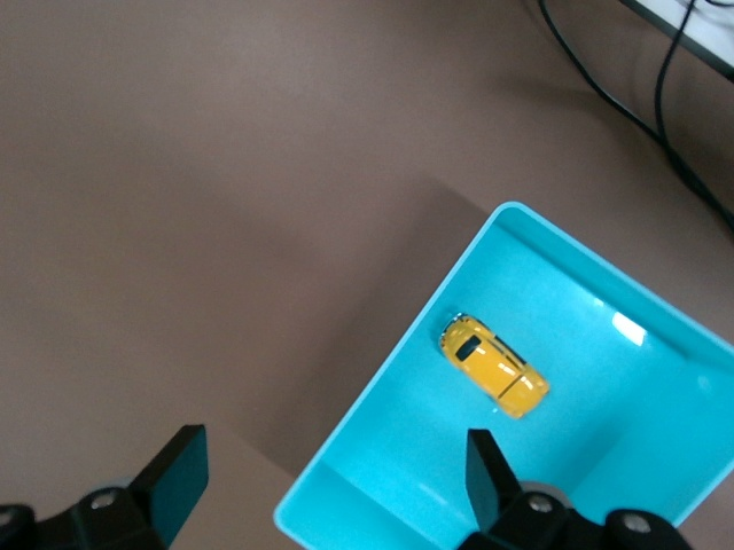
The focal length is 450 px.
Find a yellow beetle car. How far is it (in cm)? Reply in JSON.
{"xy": [475, 350], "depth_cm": 39.2}
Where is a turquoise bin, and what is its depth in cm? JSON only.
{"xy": [631, 430], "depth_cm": 38.4}
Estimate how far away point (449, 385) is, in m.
0.437
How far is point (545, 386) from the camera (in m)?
0.399
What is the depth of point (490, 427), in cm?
43.6
